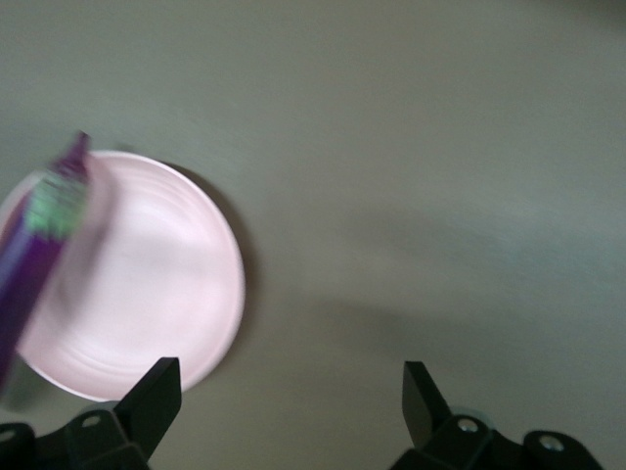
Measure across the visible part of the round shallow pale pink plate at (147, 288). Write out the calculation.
Physical size ≈ 19.1 cm
Edge pixels: (104, 399), (187, 179)
Size in pixels = √((187 - 104)² + (399 - 179)²) = 235 px
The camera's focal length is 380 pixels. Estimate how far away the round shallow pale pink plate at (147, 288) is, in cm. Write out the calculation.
Distance from the camera = focal length × physical size / size in pixels = 380 × 19.1 / 235 = 30.9 cm
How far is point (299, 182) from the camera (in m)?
0.308
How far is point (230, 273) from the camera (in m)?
0.299
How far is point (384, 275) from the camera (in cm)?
31.5
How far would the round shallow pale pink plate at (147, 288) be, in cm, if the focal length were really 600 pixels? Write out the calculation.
Distance from the camera = focal length × physical size / size in pixels = 600 × 19.1 / 235 = 48.8 cm
